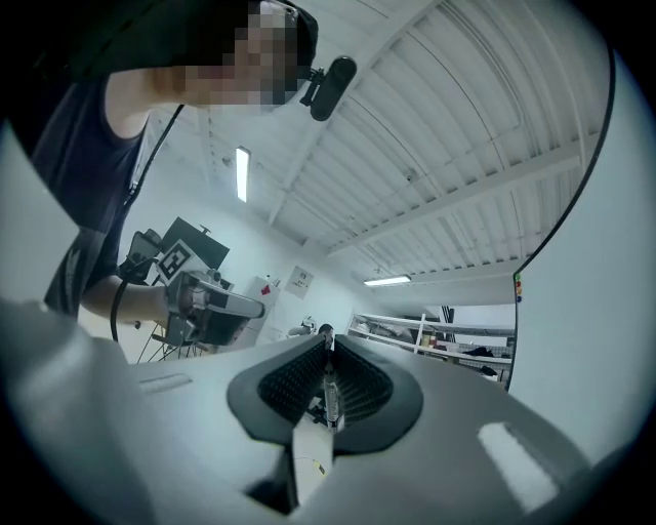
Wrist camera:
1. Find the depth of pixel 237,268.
105 in
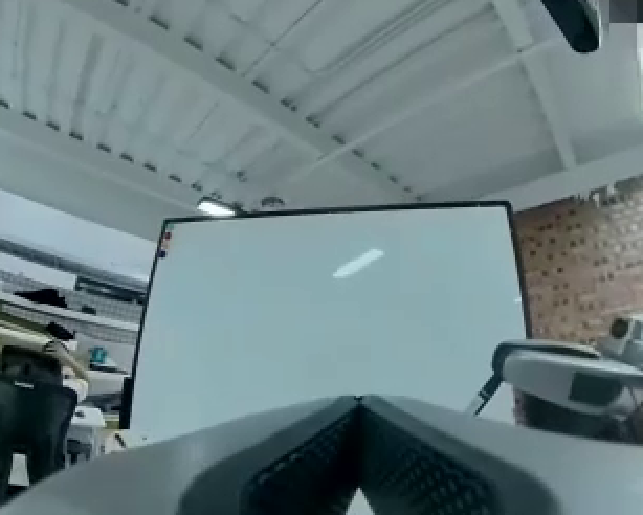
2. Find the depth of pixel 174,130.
87 in
